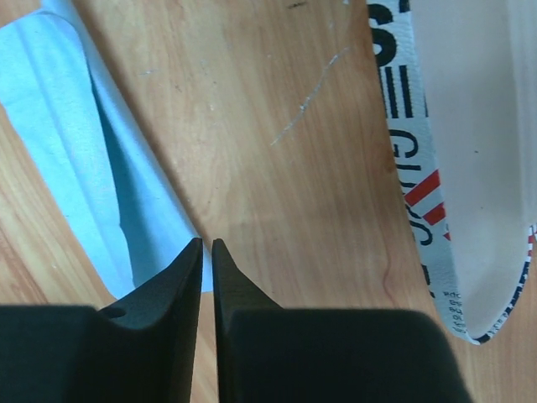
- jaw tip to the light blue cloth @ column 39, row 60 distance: 100 millimeters
